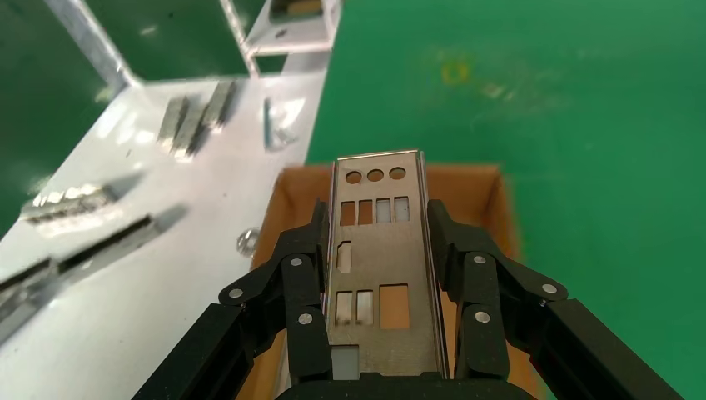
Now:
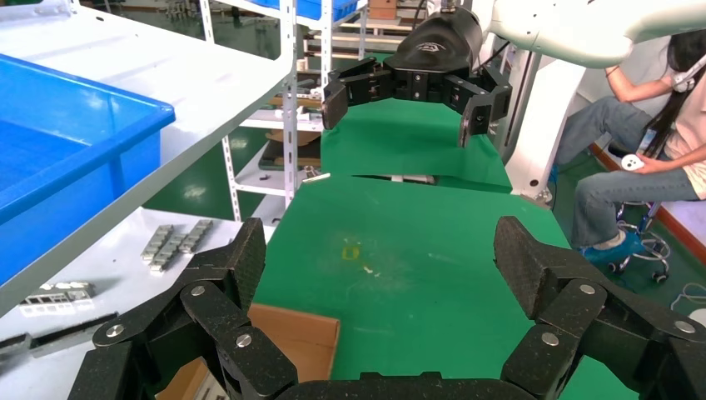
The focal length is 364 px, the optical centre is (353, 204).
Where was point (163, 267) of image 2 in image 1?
[190, 151]
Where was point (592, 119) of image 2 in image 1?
out of view
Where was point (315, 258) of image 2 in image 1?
[405, 90]
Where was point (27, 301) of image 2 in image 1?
[39, 219]
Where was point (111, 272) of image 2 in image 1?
[128, 168]
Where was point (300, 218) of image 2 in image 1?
[361, 42]
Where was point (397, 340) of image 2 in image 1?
[580, 185]
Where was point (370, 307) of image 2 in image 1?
[518, 144]
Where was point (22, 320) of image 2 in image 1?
[43, 242]
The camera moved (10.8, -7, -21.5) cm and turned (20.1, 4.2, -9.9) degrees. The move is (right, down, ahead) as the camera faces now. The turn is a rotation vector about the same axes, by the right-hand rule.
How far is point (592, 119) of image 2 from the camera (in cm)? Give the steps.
In image 1: out of view, so can't triangulate
Estimated depth: about 186.0 cm
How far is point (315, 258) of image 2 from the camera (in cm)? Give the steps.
In image 1: (405, 90)
Lens distortion: small
Corrected for the turn = (405, 90) rotated by (-20.1, -4.2, 9.9) degrees = (383, 229)
Shift in x = 383 - 315 = 68 px
Pixels from centre = 383 - 353 = 30 px
Depth = (focal length * move right - pixels from centre * move ahead) / shift = (364 * 10.8 - 30 * (-21.5)) / 68 = (3931.2 - (-645)) / 68 = 4576.2 / 68 = 67.3 cm
